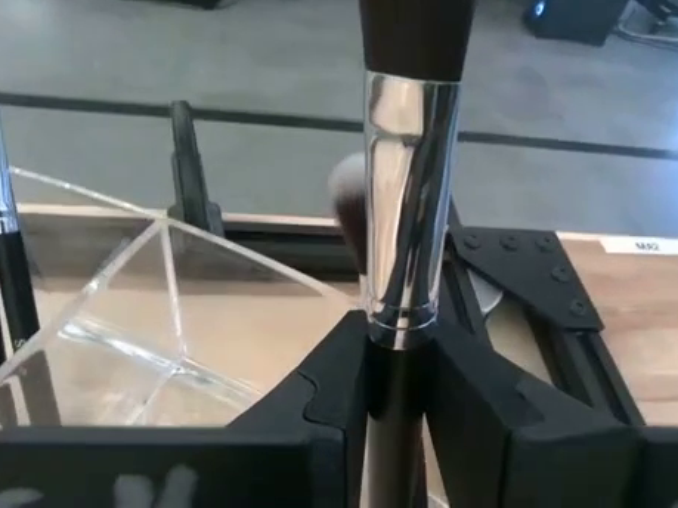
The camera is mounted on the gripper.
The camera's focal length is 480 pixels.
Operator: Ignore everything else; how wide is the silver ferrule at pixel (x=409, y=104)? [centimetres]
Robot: approximately 1.3 cm
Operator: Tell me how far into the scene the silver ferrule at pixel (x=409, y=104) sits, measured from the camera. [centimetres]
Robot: approximately 6.7 cm
